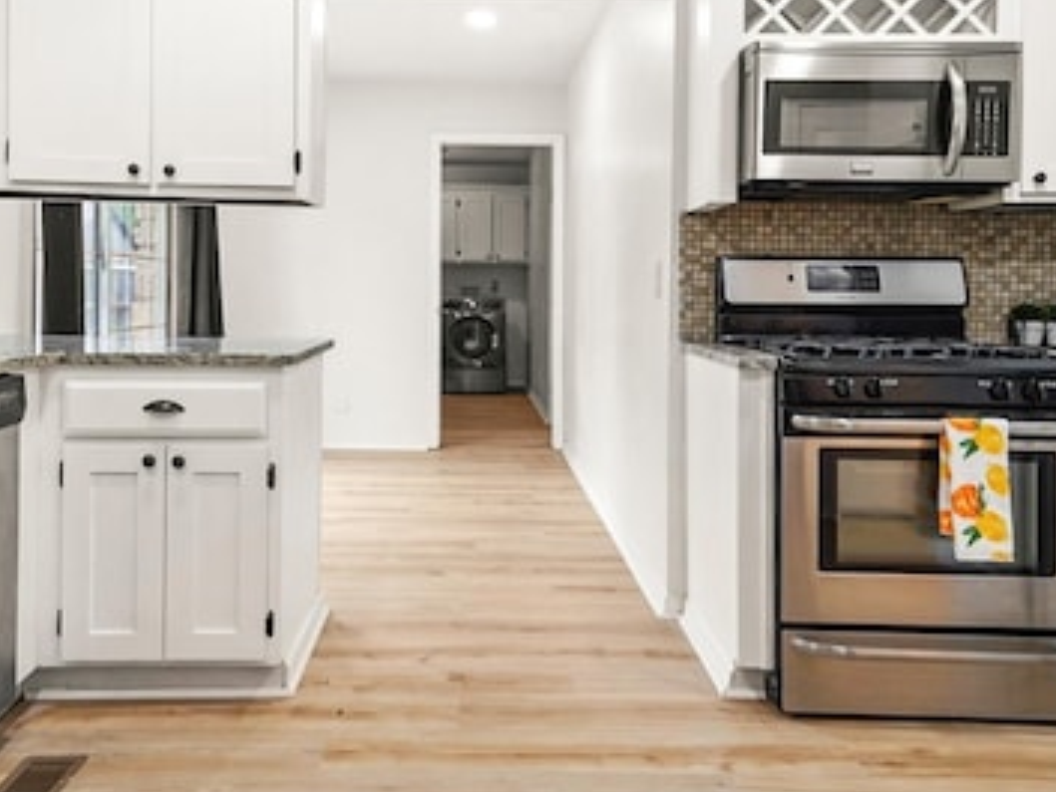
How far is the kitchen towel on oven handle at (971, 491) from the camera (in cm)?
243.4
